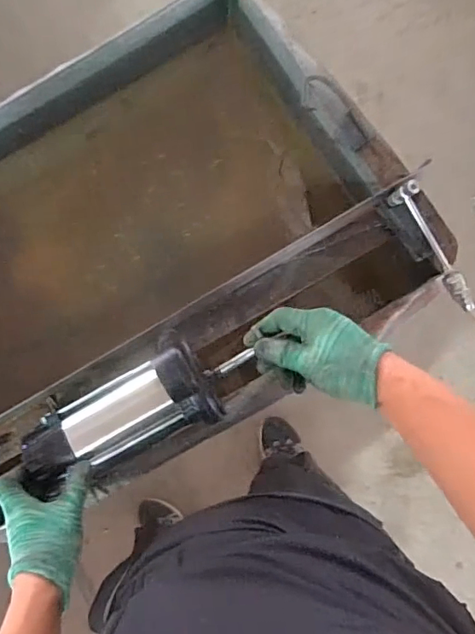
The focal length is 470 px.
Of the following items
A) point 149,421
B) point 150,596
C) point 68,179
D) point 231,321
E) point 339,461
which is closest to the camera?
point 150,596

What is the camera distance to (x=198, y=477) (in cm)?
133.7

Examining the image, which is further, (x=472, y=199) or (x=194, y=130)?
(x=472, y=199)

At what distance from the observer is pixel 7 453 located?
1.964ft

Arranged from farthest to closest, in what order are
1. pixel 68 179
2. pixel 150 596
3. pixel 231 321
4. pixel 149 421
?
pixel 68 179 > pixel 231 321 > pixel 149 421 > pixel 150 596

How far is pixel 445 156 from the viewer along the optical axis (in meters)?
1.605

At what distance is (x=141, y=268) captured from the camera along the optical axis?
0.857m

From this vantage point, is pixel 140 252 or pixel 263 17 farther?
pixel 140 252

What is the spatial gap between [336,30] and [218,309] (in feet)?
4.784

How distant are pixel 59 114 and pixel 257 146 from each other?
344mm

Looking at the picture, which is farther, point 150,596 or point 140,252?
point 140,252

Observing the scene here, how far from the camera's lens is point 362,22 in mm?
1680

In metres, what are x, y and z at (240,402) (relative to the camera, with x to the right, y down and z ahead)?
(0.000, 0.114, 0.625)

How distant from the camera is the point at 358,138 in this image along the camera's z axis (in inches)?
27.12

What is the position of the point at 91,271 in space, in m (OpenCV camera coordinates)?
(-0.265, -0.079, 0.826)

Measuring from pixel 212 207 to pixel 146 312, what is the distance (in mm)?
228

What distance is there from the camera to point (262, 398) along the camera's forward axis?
642 mm

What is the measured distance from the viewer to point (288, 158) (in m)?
0.866

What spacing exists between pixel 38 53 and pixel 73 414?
1757 millimetres

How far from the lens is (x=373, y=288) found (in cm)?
81.4

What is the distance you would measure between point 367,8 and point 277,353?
1.611 metres

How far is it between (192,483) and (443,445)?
103.9 cm

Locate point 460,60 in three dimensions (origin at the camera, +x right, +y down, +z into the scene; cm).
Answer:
(65.9, -77.5, 160.9)
